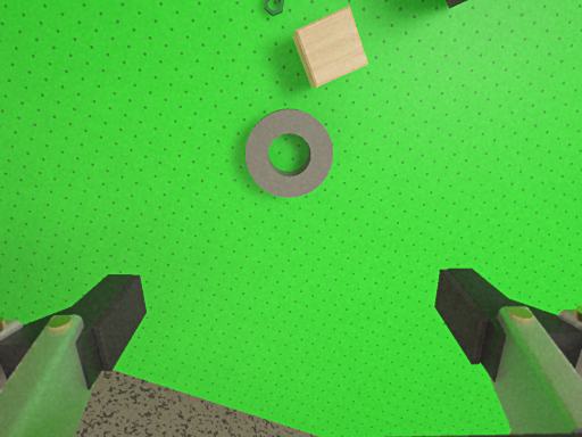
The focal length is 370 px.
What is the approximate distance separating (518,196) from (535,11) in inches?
5.44

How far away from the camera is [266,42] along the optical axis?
0.264m

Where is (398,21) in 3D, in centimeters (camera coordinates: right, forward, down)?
(7.6, 26.3, -14.0)

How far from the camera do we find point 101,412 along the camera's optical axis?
0.484m

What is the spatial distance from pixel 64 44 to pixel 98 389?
0.449m

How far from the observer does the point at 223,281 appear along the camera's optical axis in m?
0.326

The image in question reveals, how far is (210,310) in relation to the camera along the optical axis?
335 millimetres

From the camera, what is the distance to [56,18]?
10.00 inches

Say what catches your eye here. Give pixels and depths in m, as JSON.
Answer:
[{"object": "nut", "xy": [274, 11], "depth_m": 0.252}, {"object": "cube", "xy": [330, 47], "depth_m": 0.234}]

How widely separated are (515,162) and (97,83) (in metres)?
0.330

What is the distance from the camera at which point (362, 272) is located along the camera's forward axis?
1.080 feet

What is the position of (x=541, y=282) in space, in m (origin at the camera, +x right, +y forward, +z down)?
(0.231, 0.340, 0.059)

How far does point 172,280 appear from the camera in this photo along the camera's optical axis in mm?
324

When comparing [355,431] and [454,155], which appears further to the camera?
[355,431]

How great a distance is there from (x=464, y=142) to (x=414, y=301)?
146mm

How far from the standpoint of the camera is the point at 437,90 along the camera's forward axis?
0.280m

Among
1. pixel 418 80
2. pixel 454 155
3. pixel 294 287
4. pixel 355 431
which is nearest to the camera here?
pixel 418 80

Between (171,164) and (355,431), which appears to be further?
(355,431)
